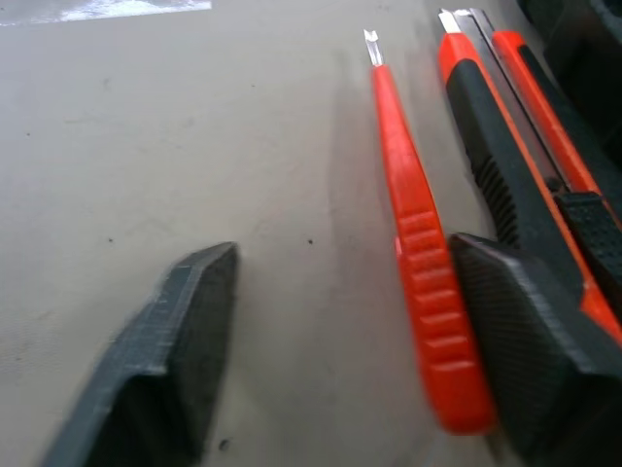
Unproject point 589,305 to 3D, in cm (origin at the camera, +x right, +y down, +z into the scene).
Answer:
(6.1, 1.6, 8.4)

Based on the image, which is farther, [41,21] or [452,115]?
[41,21]

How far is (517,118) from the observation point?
0.12 m

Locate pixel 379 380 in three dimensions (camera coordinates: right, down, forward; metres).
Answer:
(0.015, 0.034, 0.087)

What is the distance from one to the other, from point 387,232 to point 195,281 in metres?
0.06

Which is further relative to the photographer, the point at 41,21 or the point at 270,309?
the point at 41,21

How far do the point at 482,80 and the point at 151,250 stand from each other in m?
0.11

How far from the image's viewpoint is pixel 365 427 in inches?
3.25

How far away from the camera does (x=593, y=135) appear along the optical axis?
0.11m

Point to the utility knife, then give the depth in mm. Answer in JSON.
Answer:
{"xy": [504, 174], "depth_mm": 100}

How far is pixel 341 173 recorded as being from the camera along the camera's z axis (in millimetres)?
117

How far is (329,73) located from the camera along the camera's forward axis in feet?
0.45

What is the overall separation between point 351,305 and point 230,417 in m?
0.04

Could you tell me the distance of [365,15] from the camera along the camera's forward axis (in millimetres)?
153

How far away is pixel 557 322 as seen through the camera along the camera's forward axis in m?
0.06

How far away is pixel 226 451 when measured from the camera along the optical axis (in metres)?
0.08

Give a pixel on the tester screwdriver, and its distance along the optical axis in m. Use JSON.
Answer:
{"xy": [413, 233], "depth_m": 0.097}

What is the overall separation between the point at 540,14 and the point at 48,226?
178 millimetres
